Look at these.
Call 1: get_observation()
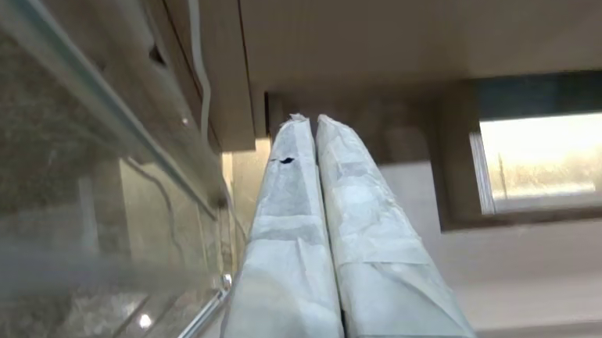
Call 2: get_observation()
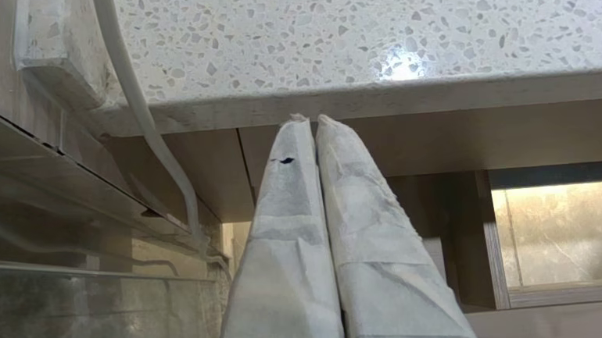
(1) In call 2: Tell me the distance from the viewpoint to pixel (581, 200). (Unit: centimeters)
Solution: 69.4 centimetres
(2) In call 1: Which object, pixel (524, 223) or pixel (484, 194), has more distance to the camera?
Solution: Pixel (524, 223)
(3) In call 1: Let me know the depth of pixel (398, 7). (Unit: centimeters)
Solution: 36.0 centimetres
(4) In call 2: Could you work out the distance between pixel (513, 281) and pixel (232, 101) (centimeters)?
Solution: 60.4 centimetres
